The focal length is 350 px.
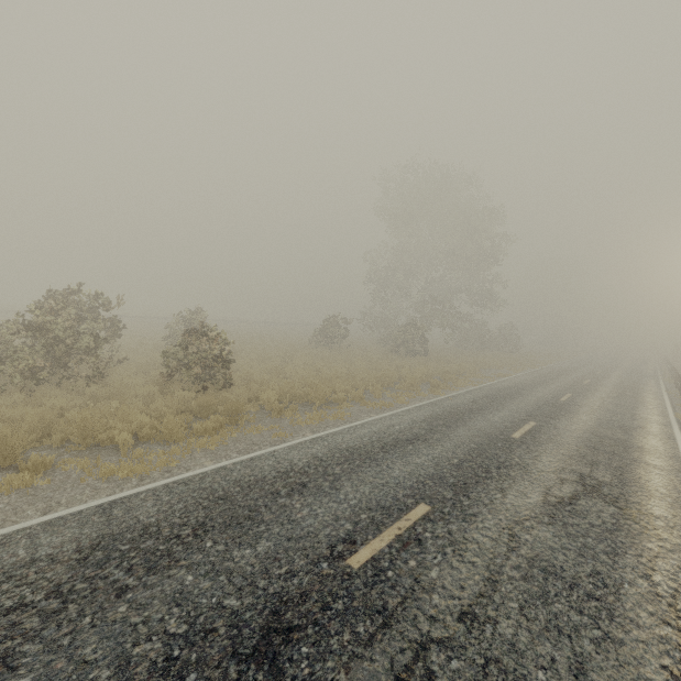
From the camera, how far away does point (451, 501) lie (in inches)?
237

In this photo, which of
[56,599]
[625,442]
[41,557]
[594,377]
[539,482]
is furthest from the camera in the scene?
[594,377]

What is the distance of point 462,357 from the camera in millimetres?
28869

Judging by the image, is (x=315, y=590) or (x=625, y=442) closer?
(x=315, y=590)

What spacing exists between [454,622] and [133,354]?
18846mm

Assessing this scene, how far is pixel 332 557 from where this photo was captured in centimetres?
443

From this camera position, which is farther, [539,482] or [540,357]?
[540,357]

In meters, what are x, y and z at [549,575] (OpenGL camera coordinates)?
(2.64, -2.98, -4.46)

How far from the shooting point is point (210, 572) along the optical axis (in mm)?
4037

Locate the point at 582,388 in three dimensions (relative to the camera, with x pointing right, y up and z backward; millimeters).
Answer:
(12957, -2608, -18801)

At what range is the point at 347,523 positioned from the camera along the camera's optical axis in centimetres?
517

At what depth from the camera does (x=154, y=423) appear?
8638mm

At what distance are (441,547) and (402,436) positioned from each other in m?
4.42

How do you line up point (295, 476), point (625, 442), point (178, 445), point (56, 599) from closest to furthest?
point (56, 599)
point (295, 476)
point (178, 445)
point (625, 442)

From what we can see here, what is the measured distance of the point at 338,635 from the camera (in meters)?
3.38

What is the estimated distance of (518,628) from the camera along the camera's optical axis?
365cm

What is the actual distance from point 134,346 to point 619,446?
2386 centimetres

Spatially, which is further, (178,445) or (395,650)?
(178,445)

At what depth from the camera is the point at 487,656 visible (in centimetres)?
331

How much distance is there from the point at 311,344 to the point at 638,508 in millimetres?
24731

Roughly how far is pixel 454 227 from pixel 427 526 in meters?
32.7
